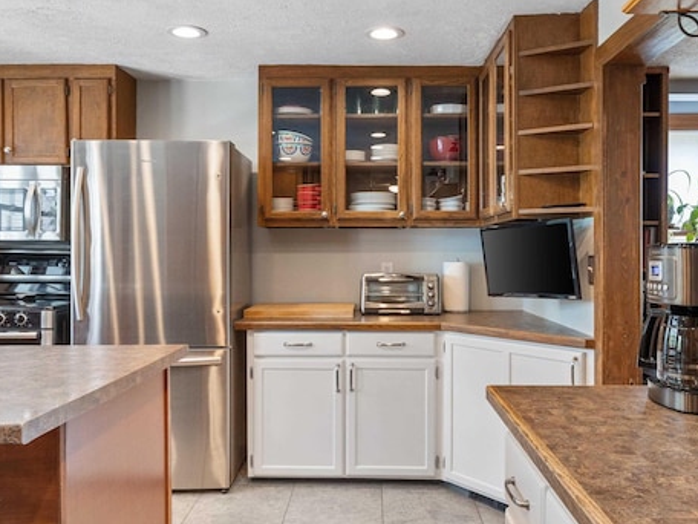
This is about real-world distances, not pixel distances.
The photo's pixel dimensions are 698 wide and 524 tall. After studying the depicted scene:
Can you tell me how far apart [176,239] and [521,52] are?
1900 millimetres

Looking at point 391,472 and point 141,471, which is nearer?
point 141,471

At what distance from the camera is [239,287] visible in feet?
10.6

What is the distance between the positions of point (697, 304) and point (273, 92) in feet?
8.65

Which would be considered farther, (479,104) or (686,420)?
(479,104)

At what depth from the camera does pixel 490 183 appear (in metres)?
3.04

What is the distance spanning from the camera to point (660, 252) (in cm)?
139

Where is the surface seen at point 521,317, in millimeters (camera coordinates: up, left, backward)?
(-309, -955, -3203)

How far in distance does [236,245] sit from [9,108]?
161cm

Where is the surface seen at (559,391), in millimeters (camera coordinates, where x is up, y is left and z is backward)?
(-330, -539, -1482)

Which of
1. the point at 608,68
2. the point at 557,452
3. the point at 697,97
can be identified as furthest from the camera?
the point at 697,97

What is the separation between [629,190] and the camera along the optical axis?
7.58 feet

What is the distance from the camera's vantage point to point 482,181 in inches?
129

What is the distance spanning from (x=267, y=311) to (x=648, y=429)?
2.30m

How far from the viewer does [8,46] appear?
3075 millimetres

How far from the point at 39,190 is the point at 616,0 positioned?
3070 mm

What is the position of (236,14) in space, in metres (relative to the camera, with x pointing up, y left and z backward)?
(1.14, 0.52, -2.64)

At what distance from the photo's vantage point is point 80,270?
295 cm

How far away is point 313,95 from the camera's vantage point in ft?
11.0

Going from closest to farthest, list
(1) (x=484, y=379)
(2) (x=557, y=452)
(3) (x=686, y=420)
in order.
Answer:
(2) (x=557, y=452) < (3) (x=686, y=420) < (1) (x=484, y=379)

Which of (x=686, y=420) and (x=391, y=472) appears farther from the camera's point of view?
(x=391, y=472)

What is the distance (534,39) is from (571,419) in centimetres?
197

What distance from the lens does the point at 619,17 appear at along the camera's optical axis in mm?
2226
